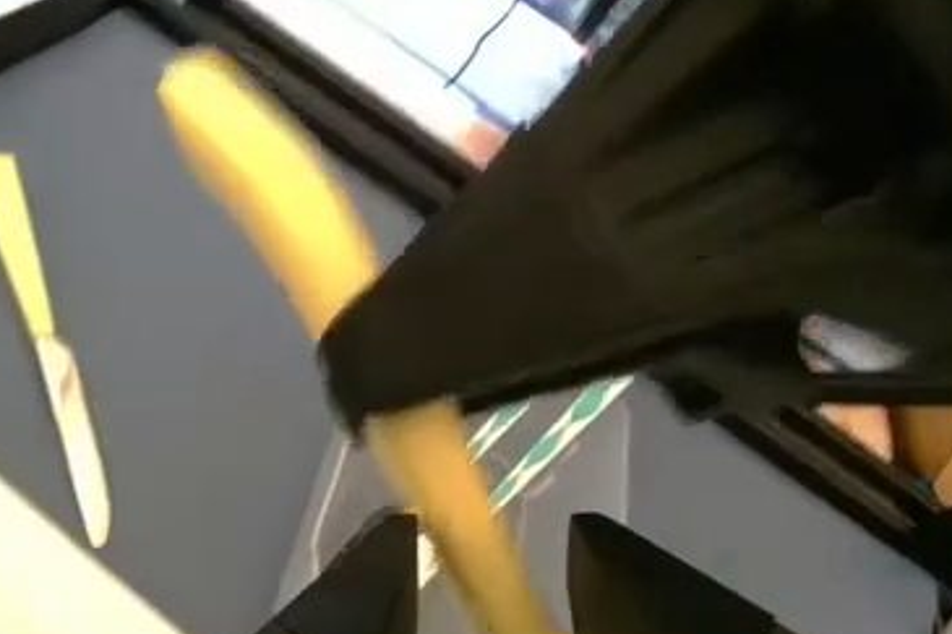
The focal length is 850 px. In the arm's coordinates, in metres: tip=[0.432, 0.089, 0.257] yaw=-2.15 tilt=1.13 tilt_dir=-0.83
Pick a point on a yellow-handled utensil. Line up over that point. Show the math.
Yellow-handled utensil: at (418, 455)
Spot straight below the gripper: (490, 547)
Offset right in the image: about -0.013 m
Offset up in the image: about 0.007 m
Image right, in the arm's axes = (cos(yaw), sin(yaw)) = (cos(-2.15), sin(-2.15)) = (-0.547, -0.837)
Image up, in the arm's axes = (-sin(yaw), cos(yaw)) = (0.837, -0.547)
Move = offset right * image right + offset up * image up = -0.013 * (-0.547, -0.837) + 0.007 * (0.837, -0.547) = (0.013, 0.007) m
Target = tip + move = (0.432, 0.089) + (0.013, 0.007) = (0.445, 0.096) m
Length of the move = sqrt(0.013^2 + 0.007^2) = 0.015 m
Lined up already (within 0.02 m)? 0.015 < 0.02, so yes
